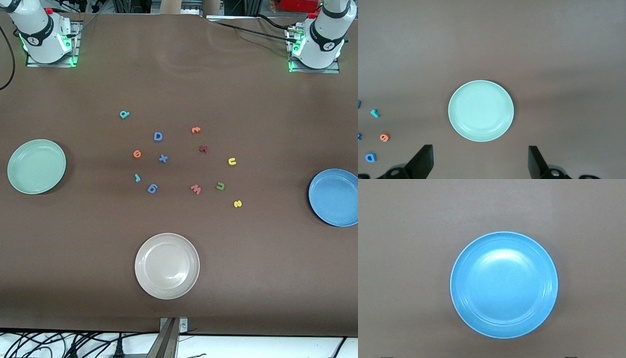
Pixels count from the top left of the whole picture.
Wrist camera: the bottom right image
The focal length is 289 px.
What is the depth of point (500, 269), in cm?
54.1
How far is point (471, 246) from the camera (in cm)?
52.9
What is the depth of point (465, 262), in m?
0.533
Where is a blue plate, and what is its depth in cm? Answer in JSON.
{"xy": [504, 284], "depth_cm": 54.2}
